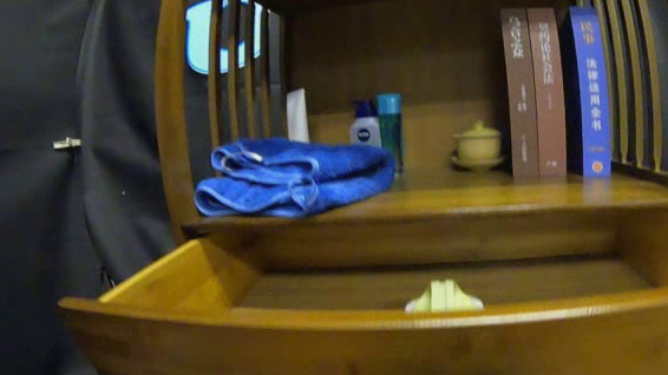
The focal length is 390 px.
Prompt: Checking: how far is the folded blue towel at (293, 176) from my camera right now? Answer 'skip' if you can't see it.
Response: ~39.0 cm.

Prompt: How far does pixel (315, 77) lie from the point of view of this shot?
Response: ~68.6 cm.

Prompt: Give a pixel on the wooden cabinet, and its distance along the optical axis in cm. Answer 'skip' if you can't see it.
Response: (432, 152), 65.1 cm

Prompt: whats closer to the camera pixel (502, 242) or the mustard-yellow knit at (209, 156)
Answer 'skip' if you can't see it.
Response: skip

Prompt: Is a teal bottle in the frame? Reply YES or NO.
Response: YES.

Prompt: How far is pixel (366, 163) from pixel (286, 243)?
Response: ~15.0 cm.

